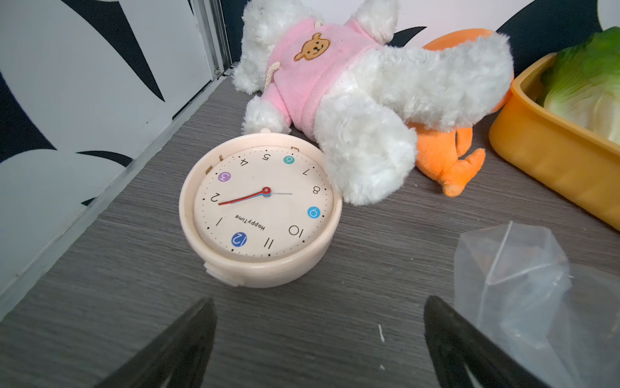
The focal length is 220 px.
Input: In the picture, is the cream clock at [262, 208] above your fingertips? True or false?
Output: true
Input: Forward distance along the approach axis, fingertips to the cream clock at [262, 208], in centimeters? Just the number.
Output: 7.5
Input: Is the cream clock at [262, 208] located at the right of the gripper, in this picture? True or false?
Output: false
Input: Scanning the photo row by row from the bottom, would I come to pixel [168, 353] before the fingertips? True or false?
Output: true
